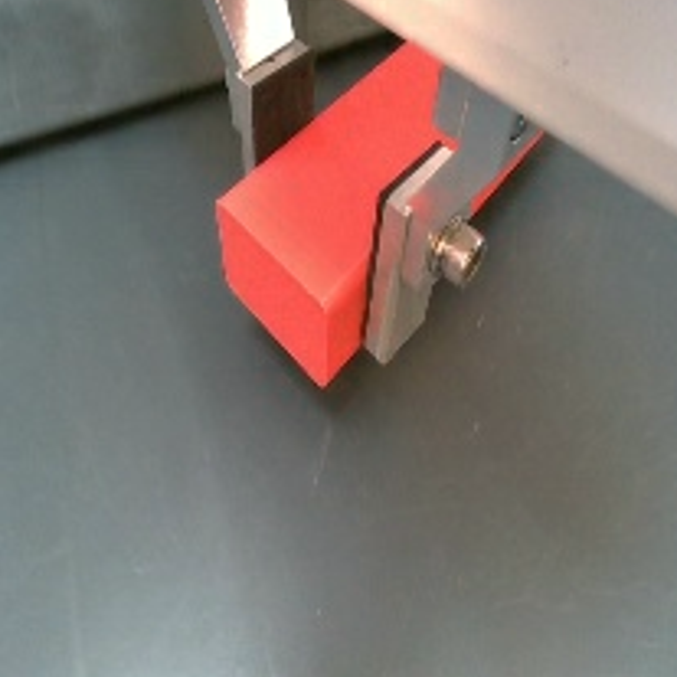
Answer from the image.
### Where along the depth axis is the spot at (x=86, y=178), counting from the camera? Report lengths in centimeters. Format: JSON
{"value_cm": 19.9}

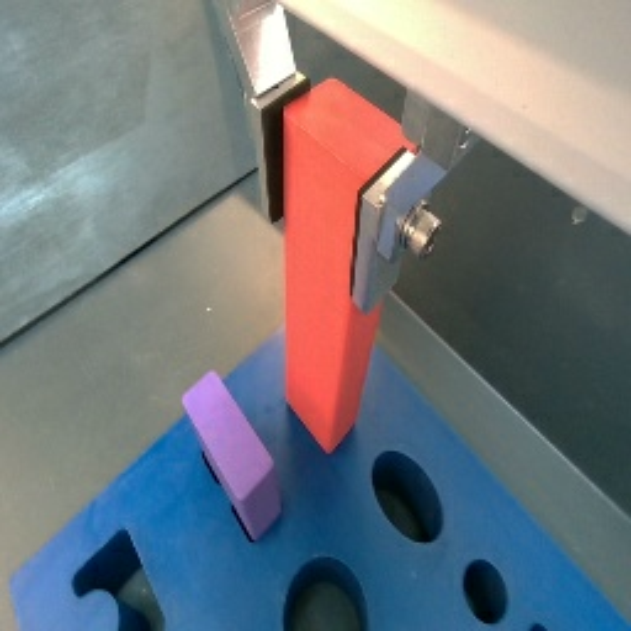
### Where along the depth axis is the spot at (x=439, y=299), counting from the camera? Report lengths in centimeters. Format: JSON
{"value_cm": 32.3}

